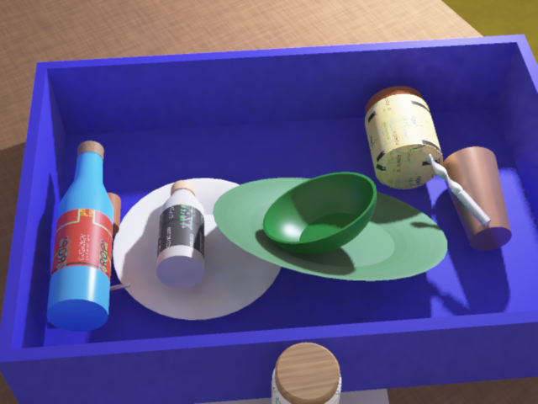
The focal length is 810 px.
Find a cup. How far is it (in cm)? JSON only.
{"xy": [483, 192], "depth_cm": 92.4}
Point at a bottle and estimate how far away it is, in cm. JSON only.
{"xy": [181, 238], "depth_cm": 87.0}
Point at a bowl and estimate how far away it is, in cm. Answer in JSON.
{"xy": [321, 213], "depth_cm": 89.5}
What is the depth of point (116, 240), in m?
0.932
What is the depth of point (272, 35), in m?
1.190
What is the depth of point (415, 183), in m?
0.990
